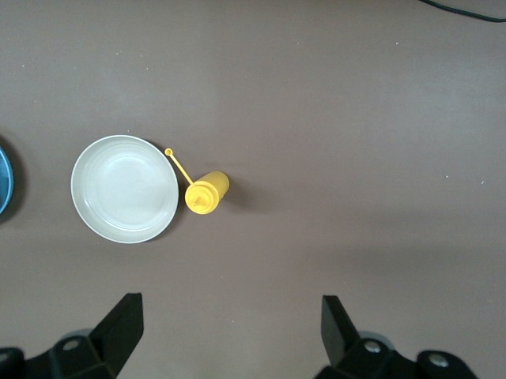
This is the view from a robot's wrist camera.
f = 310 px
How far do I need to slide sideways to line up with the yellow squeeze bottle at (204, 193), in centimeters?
Should be 5.6 cm to the left.
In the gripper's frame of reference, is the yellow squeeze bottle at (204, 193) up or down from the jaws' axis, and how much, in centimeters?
You'd move 2.6 cm up.
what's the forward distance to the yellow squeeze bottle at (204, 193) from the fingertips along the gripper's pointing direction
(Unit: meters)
About 0.261 m, forward only.
